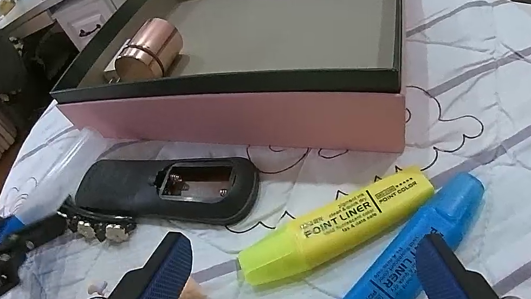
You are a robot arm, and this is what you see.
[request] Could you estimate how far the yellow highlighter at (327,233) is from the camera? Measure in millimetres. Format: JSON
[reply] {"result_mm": 154}
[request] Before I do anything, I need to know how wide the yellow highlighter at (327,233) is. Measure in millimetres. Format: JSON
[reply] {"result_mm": 25}
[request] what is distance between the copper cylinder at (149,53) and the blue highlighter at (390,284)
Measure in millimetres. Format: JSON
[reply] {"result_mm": 244}
